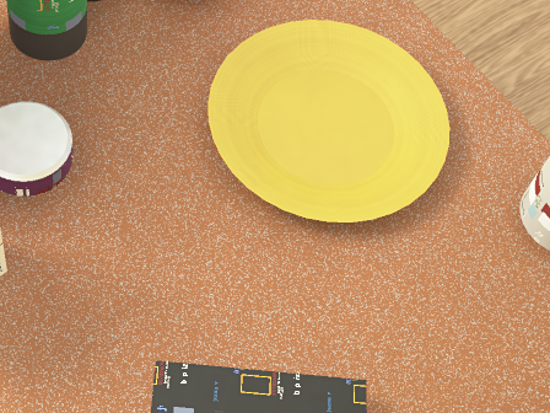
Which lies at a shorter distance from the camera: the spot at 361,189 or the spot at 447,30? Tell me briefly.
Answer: Looks like the spot at 361,189.
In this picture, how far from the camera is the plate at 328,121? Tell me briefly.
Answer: Around 104.0 centimetres.
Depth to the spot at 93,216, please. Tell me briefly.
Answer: About 95.6 centimetres from the camera.
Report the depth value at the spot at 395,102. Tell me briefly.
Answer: Roughly 105.9 centimetres from the viewpoint.
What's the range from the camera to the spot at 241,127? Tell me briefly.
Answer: About 101.5 centimetres from the camera.
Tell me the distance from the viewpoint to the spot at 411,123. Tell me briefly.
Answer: Close to 104.6 centimetres.
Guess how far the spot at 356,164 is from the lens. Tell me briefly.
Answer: About 102.0 centimetres from the camera.
